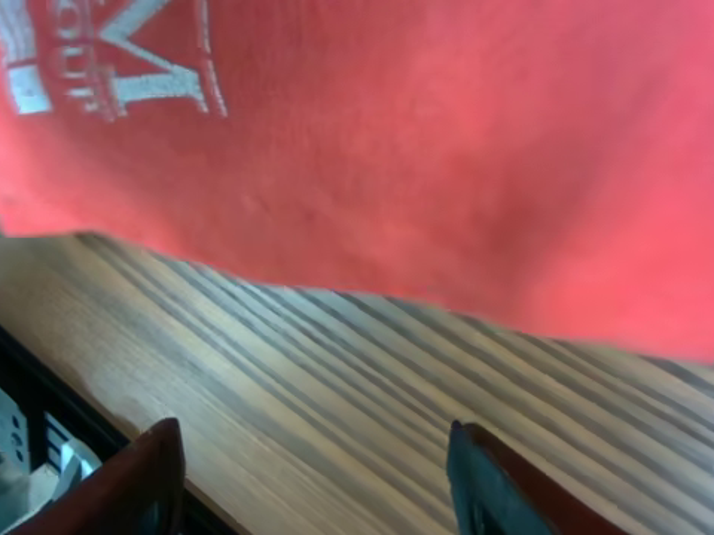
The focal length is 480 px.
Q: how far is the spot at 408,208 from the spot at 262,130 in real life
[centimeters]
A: The distance is about 4.8 cm.
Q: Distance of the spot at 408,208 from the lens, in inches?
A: 5.1 in or so.
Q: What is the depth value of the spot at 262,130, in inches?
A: Somewhere near 5.4 in.
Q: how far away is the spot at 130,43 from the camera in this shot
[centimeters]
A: 14.6 cm, roughly.
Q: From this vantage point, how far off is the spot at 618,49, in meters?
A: It's 0.096 m away.
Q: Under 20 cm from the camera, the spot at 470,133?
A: Yes
